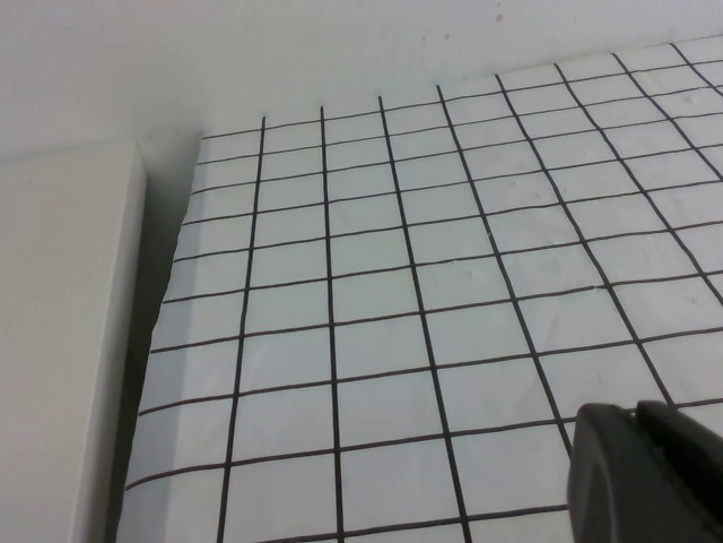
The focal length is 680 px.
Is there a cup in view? No, there is no cup in view.
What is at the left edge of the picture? It is a plain, pale, flat-sided object that looks like a box or panel.
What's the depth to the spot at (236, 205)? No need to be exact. I'd say 0.47 m.
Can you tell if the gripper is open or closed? No, only a dark part at the lower right edge is in view, so it isn't clear.
